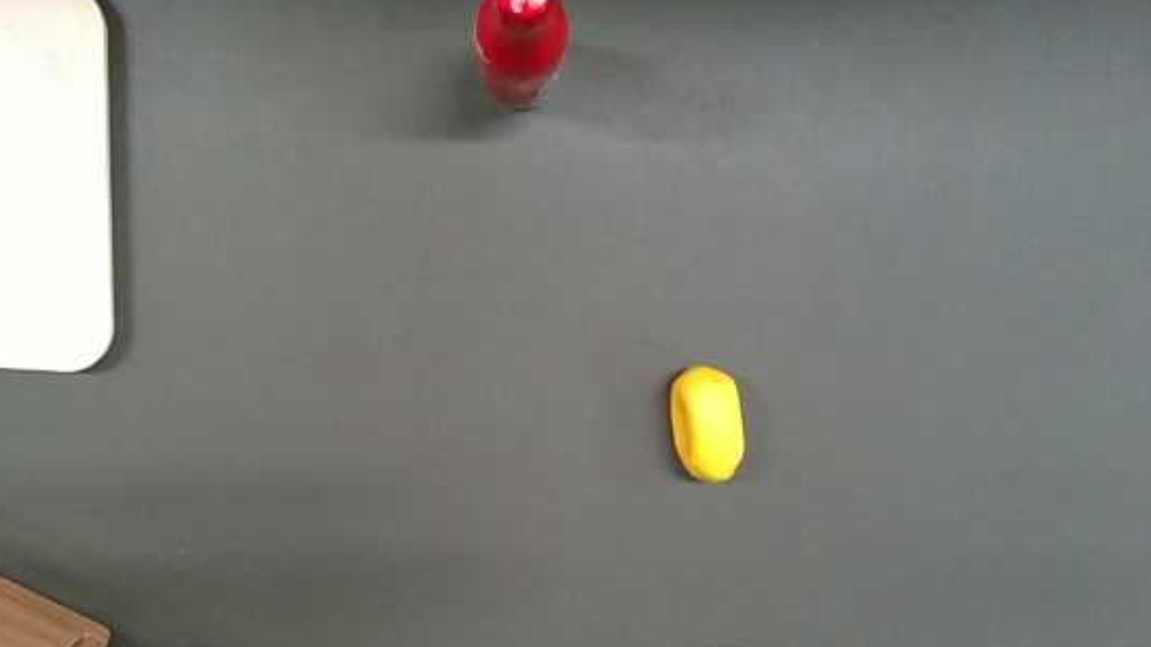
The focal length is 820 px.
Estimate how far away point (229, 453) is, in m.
0.60
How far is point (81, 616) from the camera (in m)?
0.62
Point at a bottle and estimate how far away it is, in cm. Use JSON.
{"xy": [523, 20], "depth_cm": 39.1}
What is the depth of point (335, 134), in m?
0.56
